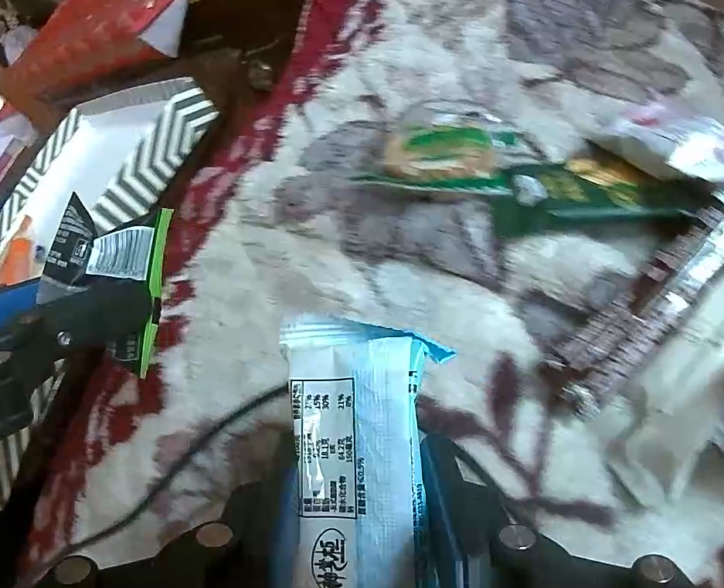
the spot at pixel column 353, row 566 vs the silver foil strip located at column 652, row 315 closest: The spot at pixel column 353, row 566
the spot at pixel column 577, row 160 z-depth: 0.199 m
the spot at pixel column 119, row 503 depth (from camera): 0.212 m
the spot at pixel column 396, row 427 z distance from camera: 0.100 m
